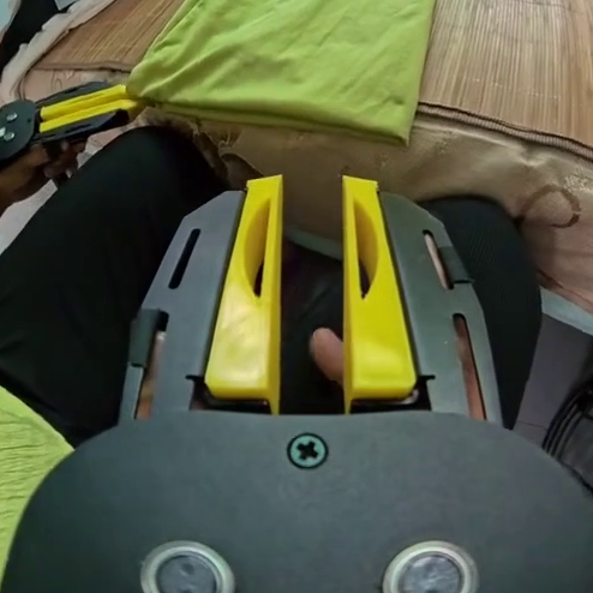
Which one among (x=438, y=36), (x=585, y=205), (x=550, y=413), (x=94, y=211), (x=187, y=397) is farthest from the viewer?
(x=550, y=413)

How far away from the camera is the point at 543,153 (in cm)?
19.9

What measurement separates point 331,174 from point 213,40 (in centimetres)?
22.0

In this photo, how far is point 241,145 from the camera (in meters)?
0.330

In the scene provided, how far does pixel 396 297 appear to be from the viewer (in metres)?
0.078

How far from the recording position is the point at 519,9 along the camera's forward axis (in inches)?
8.21

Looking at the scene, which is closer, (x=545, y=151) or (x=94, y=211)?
(x=545, y=151)

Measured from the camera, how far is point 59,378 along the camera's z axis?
25.9 cm

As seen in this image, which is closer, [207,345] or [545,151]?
[207,345]

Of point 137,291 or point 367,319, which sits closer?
point 367,319

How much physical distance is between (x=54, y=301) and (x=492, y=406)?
33.5 cm

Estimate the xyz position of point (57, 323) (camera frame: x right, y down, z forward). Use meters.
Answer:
(-0.218, 0.038, 0.270)

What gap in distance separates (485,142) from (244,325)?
0.801 feet

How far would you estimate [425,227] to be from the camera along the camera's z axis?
0.091 m

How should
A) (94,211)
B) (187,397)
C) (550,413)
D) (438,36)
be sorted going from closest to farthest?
(187,397)
(438,36)
(94,211)
(550,413)

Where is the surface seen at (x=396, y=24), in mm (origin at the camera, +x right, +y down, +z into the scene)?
(96, -252, 236)

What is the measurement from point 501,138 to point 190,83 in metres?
0.318

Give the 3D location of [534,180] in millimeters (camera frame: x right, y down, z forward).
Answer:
(185, -78, 207)

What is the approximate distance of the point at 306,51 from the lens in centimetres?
26.2

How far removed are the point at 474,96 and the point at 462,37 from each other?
0.259 feet

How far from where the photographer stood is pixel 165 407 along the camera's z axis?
6.5 centimetres

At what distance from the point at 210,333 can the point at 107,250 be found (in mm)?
286

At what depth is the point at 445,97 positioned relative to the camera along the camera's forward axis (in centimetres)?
22.5
